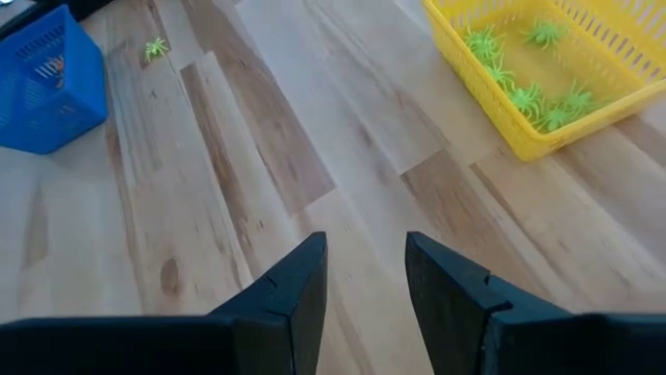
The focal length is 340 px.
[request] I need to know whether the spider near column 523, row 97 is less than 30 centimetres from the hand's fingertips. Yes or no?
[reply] yes
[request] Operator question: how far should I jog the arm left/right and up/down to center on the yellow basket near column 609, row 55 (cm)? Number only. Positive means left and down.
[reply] [-17.4, -6.0]
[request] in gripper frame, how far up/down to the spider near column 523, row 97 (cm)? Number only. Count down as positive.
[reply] -3.3
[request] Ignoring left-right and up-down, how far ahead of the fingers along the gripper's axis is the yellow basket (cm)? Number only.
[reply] 15.3
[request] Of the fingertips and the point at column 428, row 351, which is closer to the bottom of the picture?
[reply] the point at column 428, row 351
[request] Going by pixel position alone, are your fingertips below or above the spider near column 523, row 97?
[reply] below
